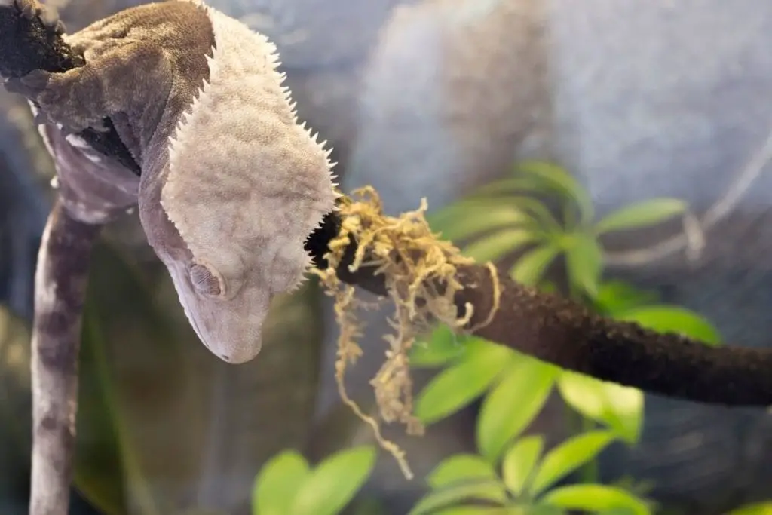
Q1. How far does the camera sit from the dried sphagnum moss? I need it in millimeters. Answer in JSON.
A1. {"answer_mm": 130}

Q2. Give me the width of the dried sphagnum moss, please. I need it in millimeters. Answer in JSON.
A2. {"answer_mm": 26}

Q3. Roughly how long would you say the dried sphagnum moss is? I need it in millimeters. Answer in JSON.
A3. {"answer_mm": 46}

